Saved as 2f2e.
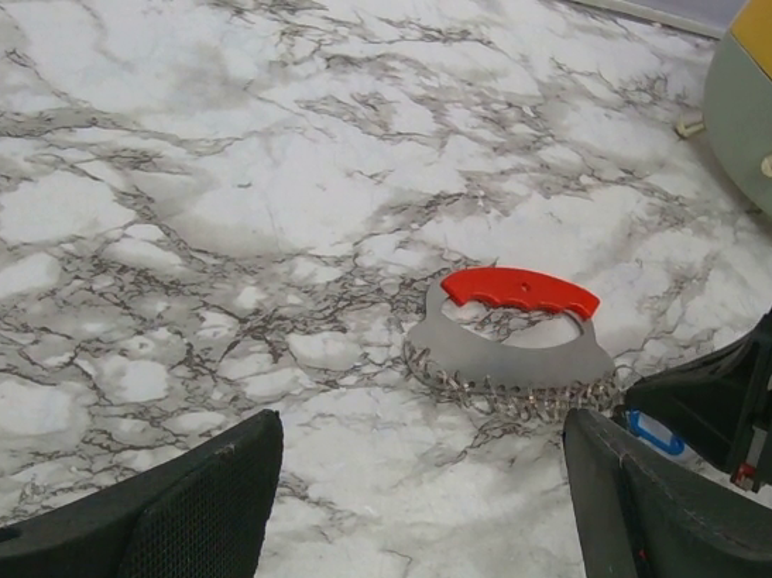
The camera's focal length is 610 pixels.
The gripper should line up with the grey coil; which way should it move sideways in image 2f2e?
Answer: Right
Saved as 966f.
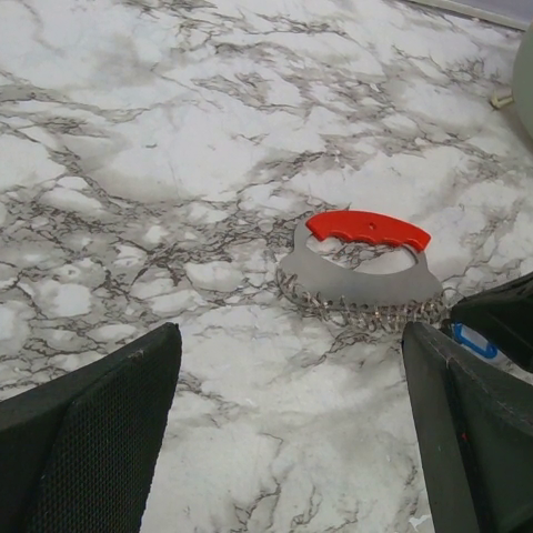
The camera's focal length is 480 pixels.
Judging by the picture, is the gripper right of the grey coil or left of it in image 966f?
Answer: Left
